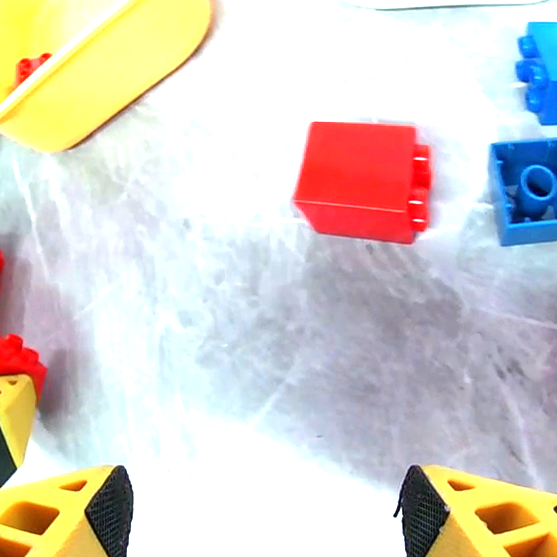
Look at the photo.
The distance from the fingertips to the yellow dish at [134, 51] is 0.201 m.
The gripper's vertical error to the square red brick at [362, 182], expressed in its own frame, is 0.045 m up.
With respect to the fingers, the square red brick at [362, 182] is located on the right.
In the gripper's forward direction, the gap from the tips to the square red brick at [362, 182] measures 0.078 m.
